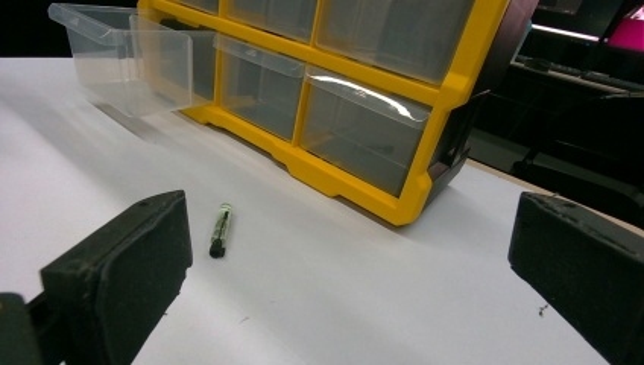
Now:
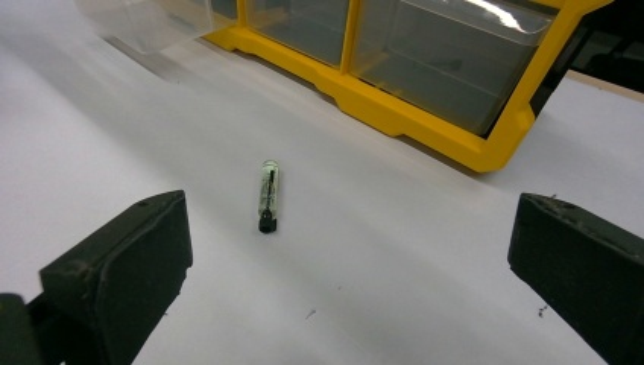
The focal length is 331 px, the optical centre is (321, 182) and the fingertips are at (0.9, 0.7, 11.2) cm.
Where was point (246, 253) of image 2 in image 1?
[197, 271]
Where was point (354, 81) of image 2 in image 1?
[303, 152]
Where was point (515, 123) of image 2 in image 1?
[416, 184]
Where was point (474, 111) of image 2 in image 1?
[391, 178]
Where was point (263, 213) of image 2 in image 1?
[214, 241]
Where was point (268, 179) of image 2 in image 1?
[222, 217]
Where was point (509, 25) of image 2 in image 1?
[405, 114]
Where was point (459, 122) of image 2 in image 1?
[381, 186]
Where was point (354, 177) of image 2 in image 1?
[295, 223]
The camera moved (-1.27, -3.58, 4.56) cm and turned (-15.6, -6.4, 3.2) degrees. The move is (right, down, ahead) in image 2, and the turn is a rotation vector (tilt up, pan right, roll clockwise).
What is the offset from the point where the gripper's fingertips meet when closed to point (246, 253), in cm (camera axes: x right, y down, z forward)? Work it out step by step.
Match in image 1: (197, 271)
Lens distortion: small
Without the rotation = (197, 271) rotated by (15.6, 6.4, -3.2) degrees = (244, 183)
Parallax in y = 183 − 253 = -70 px
Pixels from centre = 183 − 182 = 1 px
Depth = (focal length × move down − pixels from centre × move ahead) / parallax = (331 × (-3.58) − 1 × 4.56) / (-70) = (-1184.98 − 4.56) / (-70) = -1189.54 / (-70) = 17.0 cm
Right of the camera = (x − centre x) × depth / focal length = (246 − 321) × 17.0 / 331 = -3.9 cm
Down from the camera = (y − centre y) × depth / focal length = (253 − 182) × 17.0 / 331 = 3.6 cm
Offset = (right, down, depth) − fingertips = (-3.9, 3.6, 17.0) − (0.9, 0.7, 11.2) = (-4.8, 2.9, 5.8) cm
Between the fingers? no
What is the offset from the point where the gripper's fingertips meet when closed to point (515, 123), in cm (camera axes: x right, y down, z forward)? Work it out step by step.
Match in image 1: (416, 184)
Lens distortion: small
Without the rotation = (416, 184) rotated by (15.6, 6.4, -3.2) degrees = (460, 83)
Parallax in x = 460 − 515 = -55 px
Pixels from centre = 460 − 321 = 139 px
Depth = (focal length × move right − pixels from centre × move ahead) / parallax = (331 × (-1.27) − 139 × 4.56) / (-55) = (-420.37 − 633.84) / (-55) = -1054.21 / (-55) = 19.2 cm
Right of the camera = (x − centre x) × depth / focal length = (515 − 321) × 19.2 / 331 = 11.3 cm
Down from the camera = (y − centre y) × depth / focal length = (123 − 182) × 19.2 / 331 = -3.4 cm
Offset = (right, down, depth) − fingertips = (11.3, -3.4, 19.2) − (0.9, 0.7, 11.2) = (10.4, -4.1, 8.0) cm
Between the fingers? no
